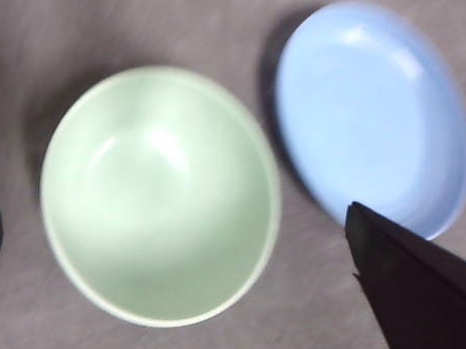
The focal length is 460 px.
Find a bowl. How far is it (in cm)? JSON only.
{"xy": [159, 196], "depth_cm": 30.4}
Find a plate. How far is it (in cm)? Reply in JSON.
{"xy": [375, 117], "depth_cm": 40.0}
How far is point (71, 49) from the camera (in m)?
0.313
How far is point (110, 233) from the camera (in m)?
0.280
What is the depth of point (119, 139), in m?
0.305
